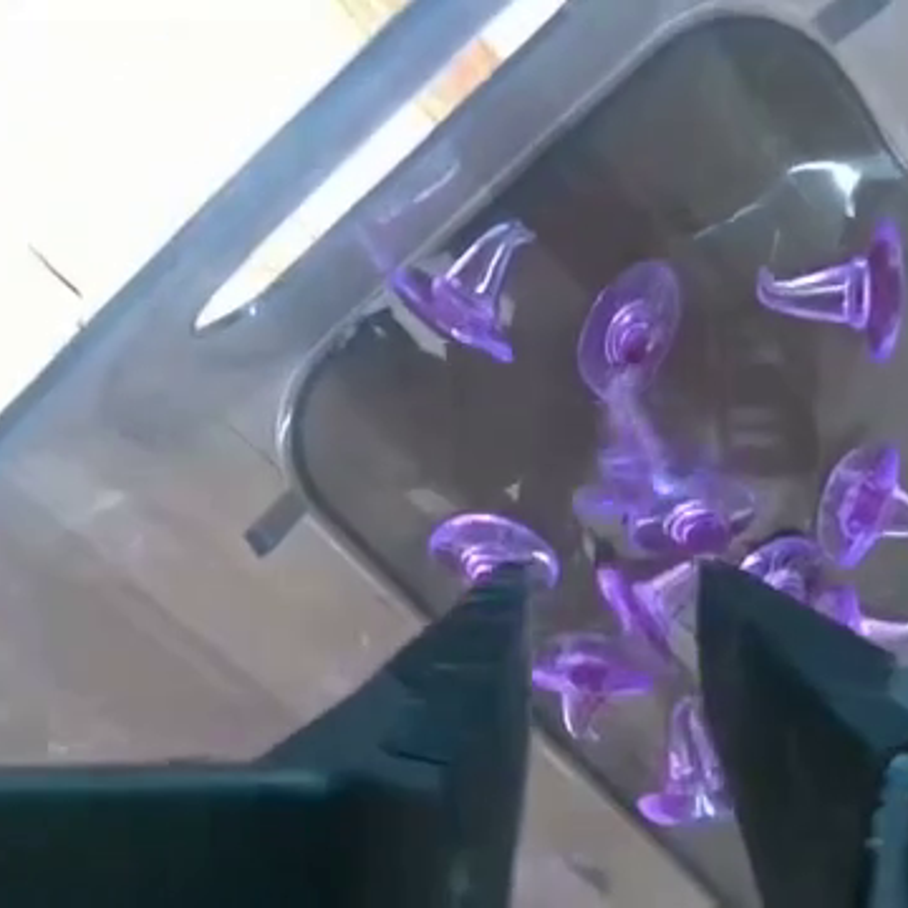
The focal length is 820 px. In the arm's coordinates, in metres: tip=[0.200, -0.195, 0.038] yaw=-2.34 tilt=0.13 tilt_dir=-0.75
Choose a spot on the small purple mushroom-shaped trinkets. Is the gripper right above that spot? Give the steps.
Small purple mushroom-shaped trinkets: at (684, 528)
Spot straight below the gripper: (604, 493)
Offset right in the image ~ 0.016 m
Offset up in the image ~ -0.007 m
Image right, in the arm's axes = (cos(yaw), sin(yaw)) = (cos(-2.34), sin(-2.34)) = (-0.696, -0.718)
Image up, in the arm's axes = (-sin(yaw), cos(yaw)) = (0.718, -0.696)
Move = offset right * image right + offset up * image up = 0.016 * (-0.696, -0.718) + (-0.007) * (0.718, -0.696) = (-0.016, -0.007) m
Target = tip + move = (0.200, -0.195) + (-0.016, -0.007) = (0.184, -0.202) m
Length of the move = sqrt((-0.016)**2 + (-0.007)**2) = 0.017 m
Lined up (within 0.02 m)? 0.017 < 0.02, so yes
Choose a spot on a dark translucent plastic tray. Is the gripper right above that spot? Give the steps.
Dark translucent plastic tray: at (563, 538)
Spot straight below the gripper: (604, 493)
Offset right in the image ~ -0.007 m
Offset up in the image ~ -0.010 m
Image right, in the arm's axes = (cos(yaw), sin(yaw)) = (cos(-2.34), sin(-2.34)) = (-0.696, -0.718)
Image up, in the arm's axes = (-sin(yaw), cos(yaw)) = (0.718, -0.696)
Move = offset right * image right + offset up * image up = -0.007 * (-0.696, -0.718) + (-0.010) * (0.718, -0.696) = (-0.002, 0.012) m
Target = tip + move = (0.200, -0.195) + (-0.002, 0.012) = (0.198, -0.183) m
Length of the move = sqrt((-0.002)**2 + 0.012**2) = 0.012 m
Lined up (within 0.02 m)? 0.012 < 0.02, so yes
